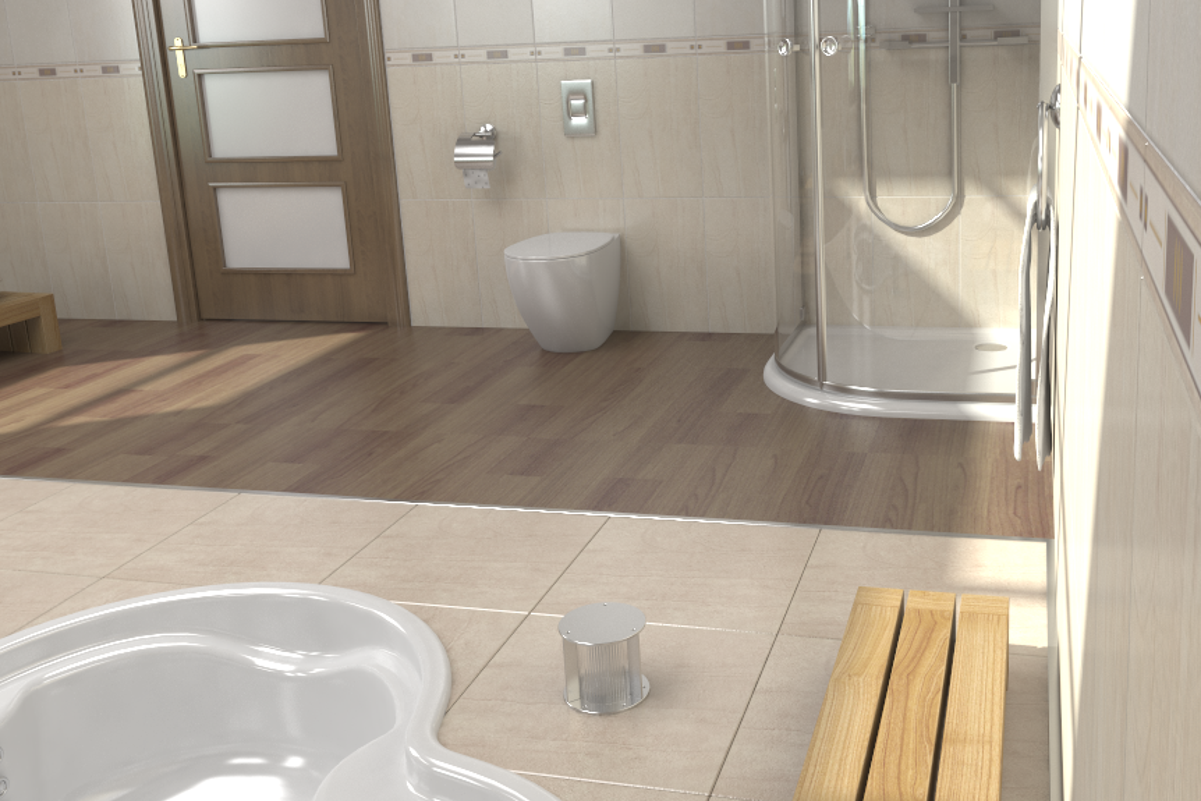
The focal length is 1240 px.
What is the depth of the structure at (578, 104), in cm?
449.3
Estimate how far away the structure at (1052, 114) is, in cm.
277.9
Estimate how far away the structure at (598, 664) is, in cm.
213.0
